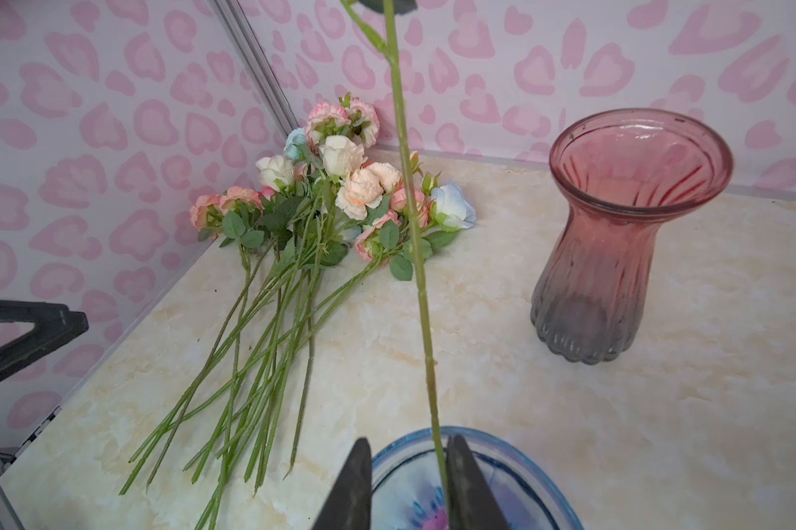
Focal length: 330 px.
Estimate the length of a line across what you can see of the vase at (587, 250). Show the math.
Physical size ≈ 21.0 cm
Edges: (538, 334), (671, 112)
Size in pixels = √((671 - 538)² + (334 - 112)²) = 259 px
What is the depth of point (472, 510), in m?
0.066
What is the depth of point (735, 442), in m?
0.286
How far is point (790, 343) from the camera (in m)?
0.318
